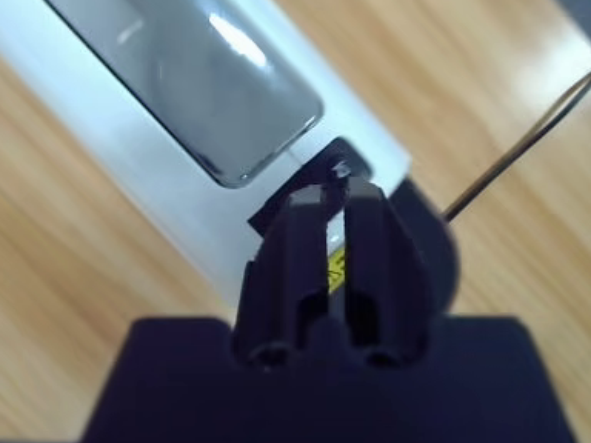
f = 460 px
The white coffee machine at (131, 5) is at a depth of 16.5 centimeters.
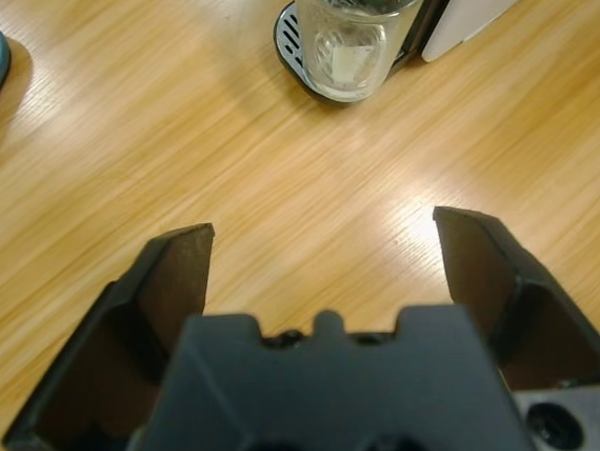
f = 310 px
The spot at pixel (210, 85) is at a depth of 26.2 centimeters.
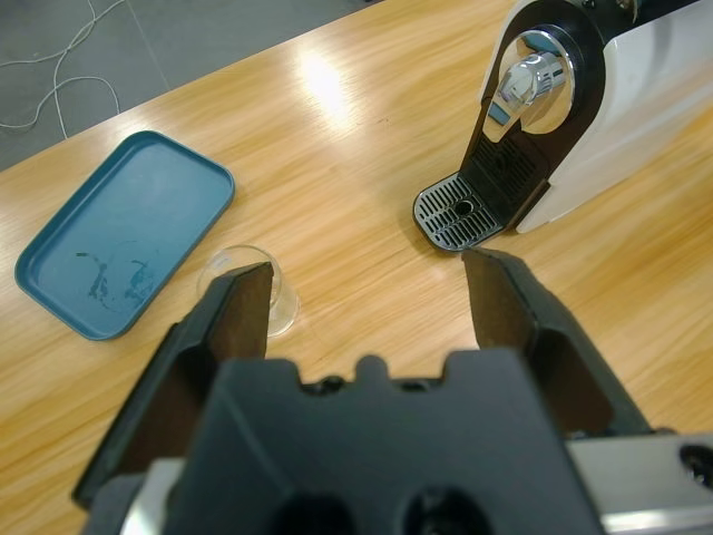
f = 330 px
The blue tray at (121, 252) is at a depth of 38.0 centimeters.
